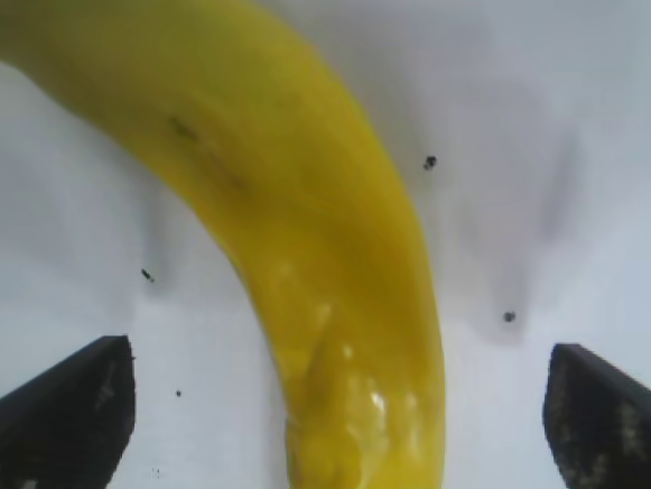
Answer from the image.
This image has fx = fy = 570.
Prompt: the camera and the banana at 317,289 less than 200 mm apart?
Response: yes

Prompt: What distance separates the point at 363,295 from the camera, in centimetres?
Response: roughly 10.5 cm

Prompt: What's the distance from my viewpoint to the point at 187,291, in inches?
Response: roughly 5.5 in

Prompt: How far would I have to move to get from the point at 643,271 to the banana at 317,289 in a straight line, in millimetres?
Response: roughly 83 mm

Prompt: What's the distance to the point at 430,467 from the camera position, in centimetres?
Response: roughly 12.2 cm

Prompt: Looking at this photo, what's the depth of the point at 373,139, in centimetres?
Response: roughly 10.8 cm

